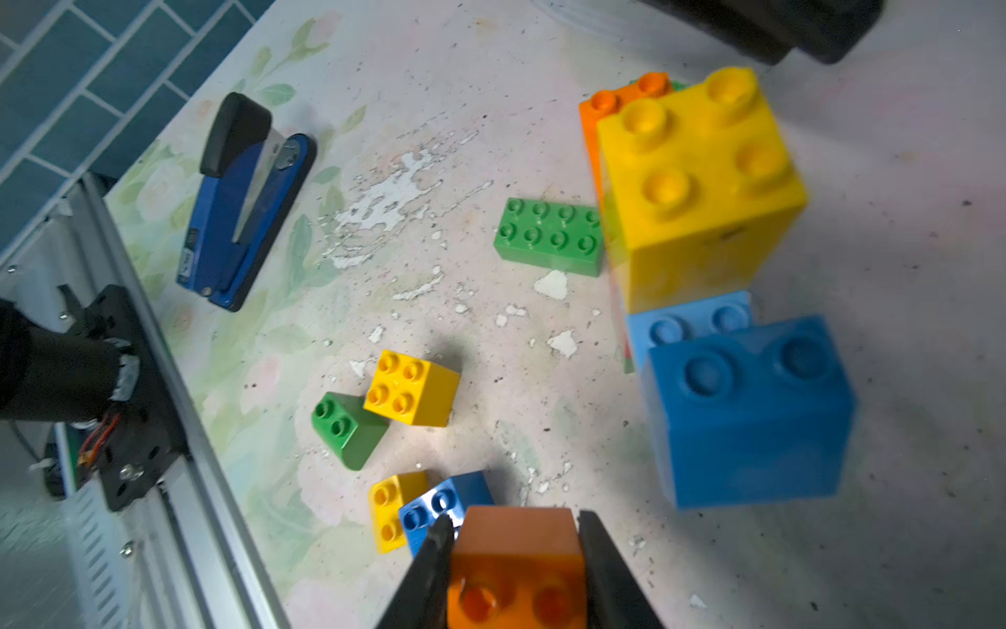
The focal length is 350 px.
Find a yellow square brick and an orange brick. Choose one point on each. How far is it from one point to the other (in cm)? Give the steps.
Yellow square brick: at (703, 186), depth ≈ 6.7 cm
Orange brick: at (518, 566), depth ≈ 7.3 cm
Difference across the image ≈ 7.9 cm
Depth difference = 7.3 − 6.7 = 0.6 cm
Straight-line distance = √(difference across the image² + depth difference²) = √(7.9² + 0.6²) = 7.9 cm
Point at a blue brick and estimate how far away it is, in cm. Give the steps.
Pixel: (462, 492)
Edge pixels: (406, 535), (487, 485)
Size in pixels = √((487 − 406)² + (535 − 485)²) = 95 px
Real size ≈ 4.6 cm
Distance = focal length × real size ÷ size in pixels = 350 × 4.6 ÷ 95 = 16.9 cm
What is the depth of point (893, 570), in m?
0.145
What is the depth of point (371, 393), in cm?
18.9
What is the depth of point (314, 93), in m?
0.346
